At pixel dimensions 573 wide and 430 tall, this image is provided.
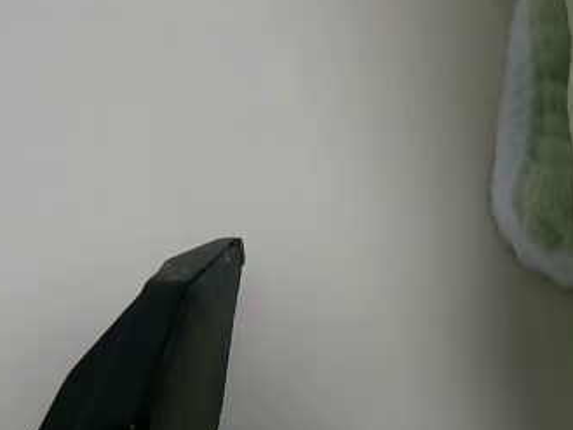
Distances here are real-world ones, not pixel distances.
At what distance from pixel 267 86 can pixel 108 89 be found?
5.1 cm

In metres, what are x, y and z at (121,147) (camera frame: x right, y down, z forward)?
(-0.050, -0.021, 0.218)

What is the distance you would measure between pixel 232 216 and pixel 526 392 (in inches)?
3.72

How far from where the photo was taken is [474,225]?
0.194m

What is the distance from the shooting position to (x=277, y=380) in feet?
0.580

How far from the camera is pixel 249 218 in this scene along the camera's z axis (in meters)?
0.203

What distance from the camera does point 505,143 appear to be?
0.611 feet

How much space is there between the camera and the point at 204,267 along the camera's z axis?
0.107 m

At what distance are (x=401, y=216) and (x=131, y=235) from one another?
77 millimetres

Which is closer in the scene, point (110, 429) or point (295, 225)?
point (110, 429)

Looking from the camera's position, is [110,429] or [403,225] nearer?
[110,429]

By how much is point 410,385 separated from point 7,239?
11.8 cm

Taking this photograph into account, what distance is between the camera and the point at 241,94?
0.225 m

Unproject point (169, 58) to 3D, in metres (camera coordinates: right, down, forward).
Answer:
(-0.038, -0.052, 0.233)

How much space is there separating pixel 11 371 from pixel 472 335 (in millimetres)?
117

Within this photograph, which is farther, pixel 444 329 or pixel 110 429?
pixel 444 329

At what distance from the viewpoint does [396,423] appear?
0.557 ft

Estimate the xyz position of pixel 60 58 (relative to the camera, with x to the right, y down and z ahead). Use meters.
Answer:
(-0.073, -0.051, 0.235)

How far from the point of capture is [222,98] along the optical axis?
0.738 feet

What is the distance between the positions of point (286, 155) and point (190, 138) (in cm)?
3.0

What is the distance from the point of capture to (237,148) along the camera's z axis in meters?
0.216
